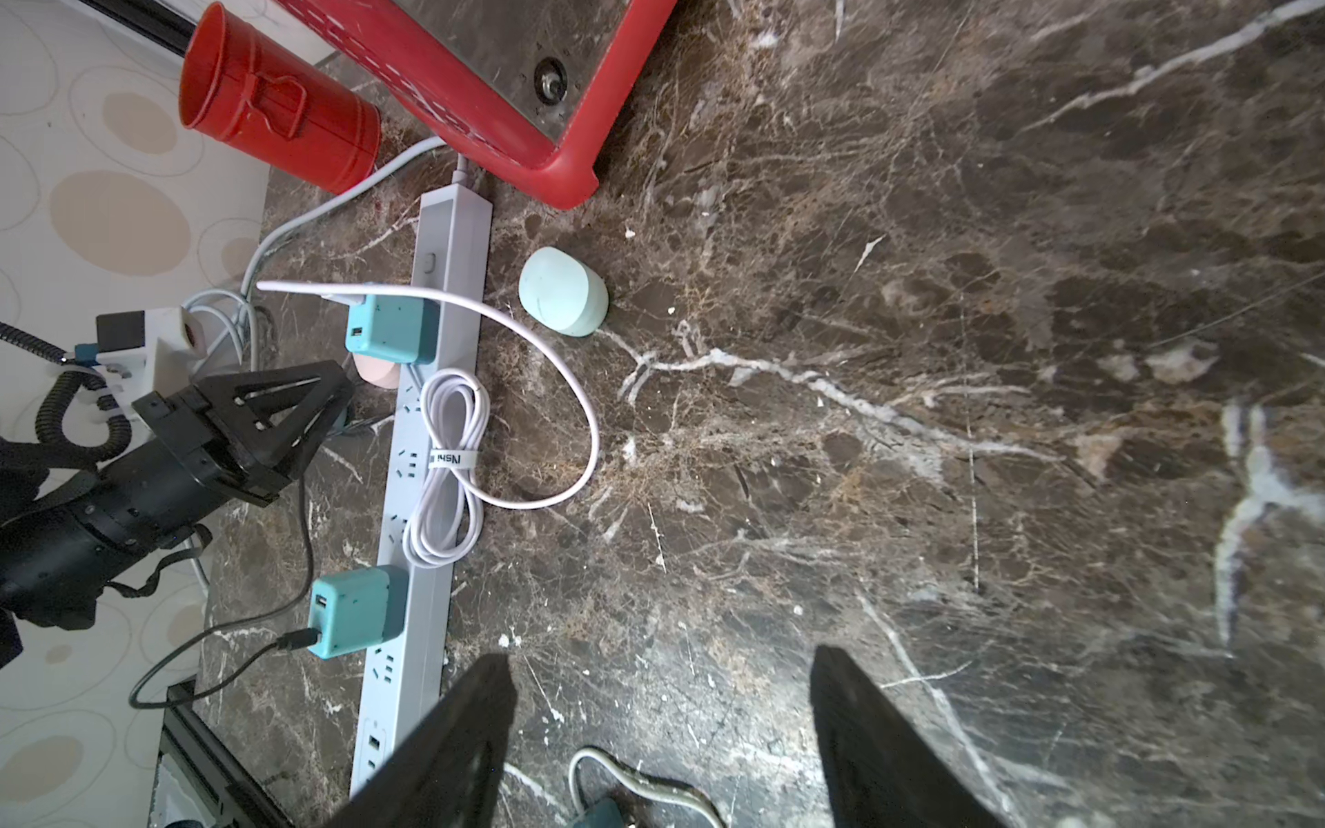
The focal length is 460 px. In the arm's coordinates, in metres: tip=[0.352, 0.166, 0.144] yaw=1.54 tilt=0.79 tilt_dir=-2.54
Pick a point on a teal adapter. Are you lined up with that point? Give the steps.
Teal adapter: at (356, 610)
Where the gripper would land if lowered straight down: (814, 575)
Offset right in the image ≈ -0.253 m
Offset up in the image ≈ -0.035 m
Image right, in the arm's axes = (cos(yaw), sin(yaw)) = (cos(1.54), sin(1.54)) = (0.031, 1.000)
Image up, in the arm's axes = (-sin(yaw), cos(yaw)) = (-1.000, 0.031)
Move = offset right · image right + offset up · image up = -0.253 · (0.031, 1.000) + (-0.035) · (-1.000, 0.031) = (0.027, -0.254) m
Target = tip + move = (0.352, 0.166) + (0.027, -0.254) = (0.379, -0.088) m
Length of the move = √(0.027² + (-0.254)²) = 0.255 m
Lined up (within 0.02 m)? 0.255 ≥ 0.02, so no
